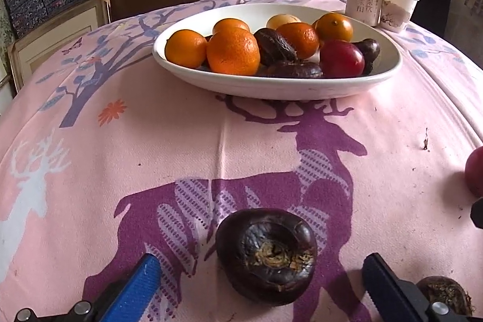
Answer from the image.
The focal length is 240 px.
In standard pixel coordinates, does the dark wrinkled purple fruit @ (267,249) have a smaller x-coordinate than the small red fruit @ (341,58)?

yes

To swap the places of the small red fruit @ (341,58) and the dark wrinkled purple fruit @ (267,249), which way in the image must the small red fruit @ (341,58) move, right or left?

left

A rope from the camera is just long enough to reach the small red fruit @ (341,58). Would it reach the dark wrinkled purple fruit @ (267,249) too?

yes

